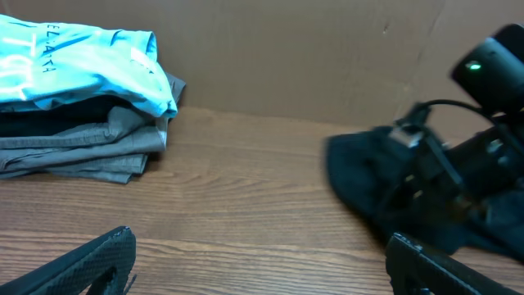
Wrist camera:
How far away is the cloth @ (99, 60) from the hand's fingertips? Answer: 37.1 cm in a straight line.
